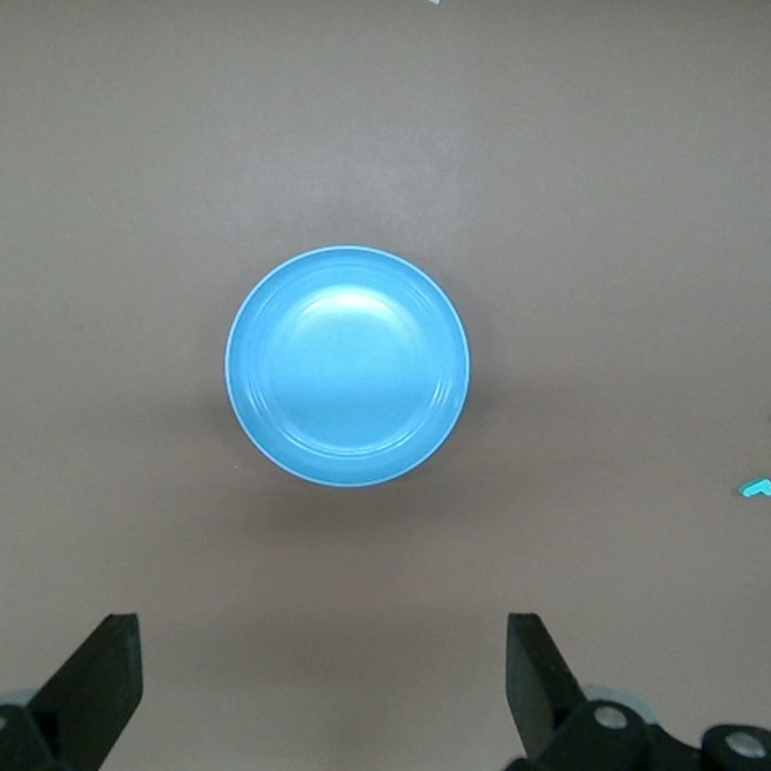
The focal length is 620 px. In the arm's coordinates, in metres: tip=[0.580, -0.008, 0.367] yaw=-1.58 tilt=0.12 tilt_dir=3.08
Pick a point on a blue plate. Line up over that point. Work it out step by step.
Blue plate: at (347, 365)
Going straight down, the gripper lands at: (354, 377)
Offset right in the picture ≈ -0.006 m
Offset up in the picture ≈ 0.010 m
Picture right, in the arm's axes = (cos(yaw), sin(yaw)) = (cos(-1.58), sin(-1.58)) = (-0.009, -1.000)
Picture up, in the arm's axes = (-sin(yaw), cos(yaw)) = (1.000, -0.009)
Move = offset right · picture right + offset up · picture up = -0.006 · (-0.009, -1.000) + 0.010 · (1.000, -0.009) = (0.010, 0.006) m
New position = tip + move = (0.580, -0.008) + (0.010, 0.006) = (0.590, -0.002) m
Distance to move = √(0.010² + 0.006²) = 0.012 m
Lined up already (within 0.02 m)? 0.012 < 0.02, so yes
